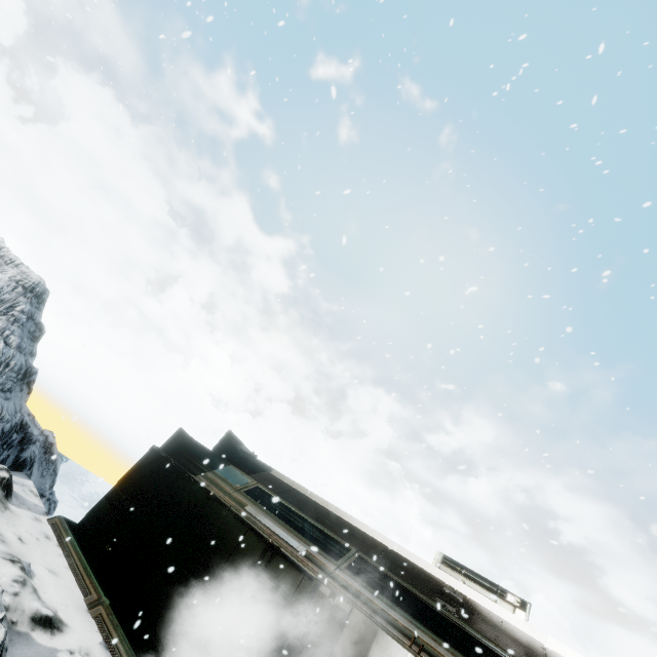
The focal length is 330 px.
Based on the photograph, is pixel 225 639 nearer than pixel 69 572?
Yes

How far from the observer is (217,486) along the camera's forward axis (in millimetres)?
9281

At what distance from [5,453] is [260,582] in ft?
30.2

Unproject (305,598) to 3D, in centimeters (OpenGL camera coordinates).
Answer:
(-43, -508, -617)

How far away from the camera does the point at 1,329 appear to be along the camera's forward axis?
10.6m

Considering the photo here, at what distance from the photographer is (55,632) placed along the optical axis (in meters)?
5.43

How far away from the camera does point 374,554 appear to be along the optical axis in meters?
8.36

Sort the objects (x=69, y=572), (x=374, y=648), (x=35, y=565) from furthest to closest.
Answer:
(x=69, y=572) → (x=35, y=565) → (x=374, y=648)

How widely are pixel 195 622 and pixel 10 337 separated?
415 inches

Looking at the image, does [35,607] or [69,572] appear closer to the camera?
[35,607]

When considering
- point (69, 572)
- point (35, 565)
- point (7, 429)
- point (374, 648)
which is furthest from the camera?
point (7, 429)

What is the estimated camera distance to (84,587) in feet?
23.2

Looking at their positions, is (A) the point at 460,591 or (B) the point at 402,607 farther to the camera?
(B) the point at 402,607

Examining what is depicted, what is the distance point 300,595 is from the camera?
20.4ft

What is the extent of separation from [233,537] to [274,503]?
670 centimetres

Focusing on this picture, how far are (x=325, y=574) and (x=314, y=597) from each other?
0.46m

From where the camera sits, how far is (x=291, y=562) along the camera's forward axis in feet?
22.0

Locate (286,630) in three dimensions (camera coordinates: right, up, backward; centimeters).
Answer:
(-74, -541, -588)

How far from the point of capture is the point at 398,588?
10.1m

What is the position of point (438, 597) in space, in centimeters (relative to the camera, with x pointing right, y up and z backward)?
(247, -602, -734)

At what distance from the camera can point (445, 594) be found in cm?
745

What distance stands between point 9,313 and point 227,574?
36.0 ft

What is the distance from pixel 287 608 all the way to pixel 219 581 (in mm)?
1734
